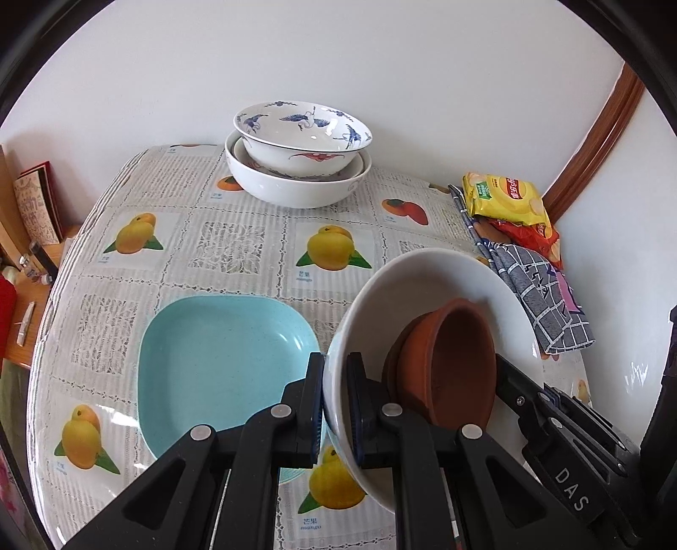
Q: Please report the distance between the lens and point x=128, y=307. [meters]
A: About 0.203 meters.
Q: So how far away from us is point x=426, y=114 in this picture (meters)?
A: Roughly 0.368 meters from the viewpoint.
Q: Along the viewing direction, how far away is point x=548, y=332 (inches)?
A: Its depth is about 10.5 inches.
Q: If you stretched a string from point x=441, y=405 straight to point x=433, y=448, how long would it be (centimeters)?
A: approx 6.6 centimeters
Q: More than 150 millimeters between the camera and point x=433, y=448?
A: no
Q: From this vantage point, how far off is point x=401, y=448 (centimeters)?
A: The camera is 6.2 centimeters from point x=401, y=448.
